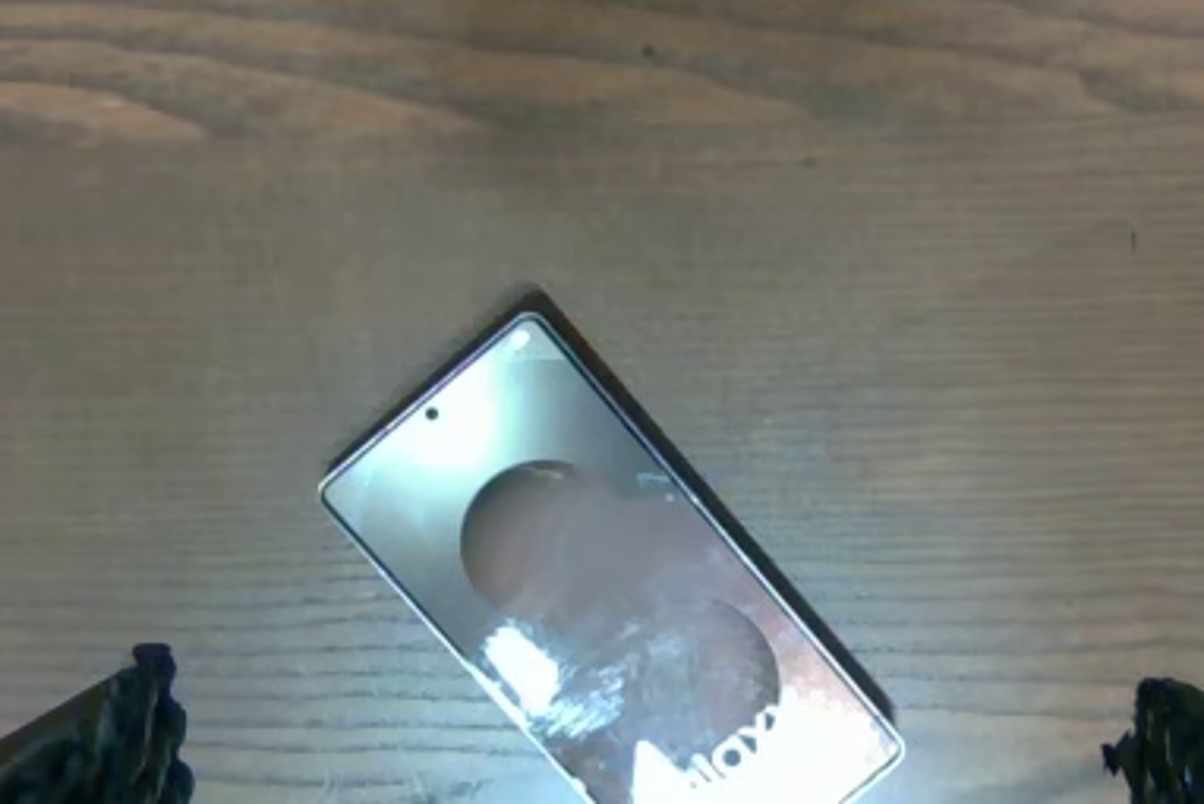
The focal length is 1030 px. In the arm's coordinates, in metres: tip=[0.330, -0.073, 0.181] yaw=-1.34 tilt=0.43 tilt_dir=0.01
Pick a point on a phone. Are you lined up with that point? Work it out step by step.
Phone: at (559, 547)
Where the gripper would land: (614, 477)
Error right in the picture ≈ -0.015 m
Error up in the picture ≈ -0.019 m
Picture right, in the arm's axes = (cos(yaw), sin(yaw)) = (cos(-1.34), sin(-1.34)) = (0.229, -0.973)
Picture up, in the arm's axes = (-sin(yaw), cos(yaw)) = (0.973, 0.229)
Move = error right * picture right + error up * picture up = -0.015 * (0.229, -0.973) + (-0.019) * (0.973, 0.229) = (-0.022, 0.010) m
Goal = tip + move = (0.330, -0.073) + (-0.022, 0.010) = (0.308, -0.063) m
Length of the move = sqrt((-0.022)^2 + 0.010^2) = 0.024 m
Lined up (within 0.02 m)? 0.024 >= 0.02, so no
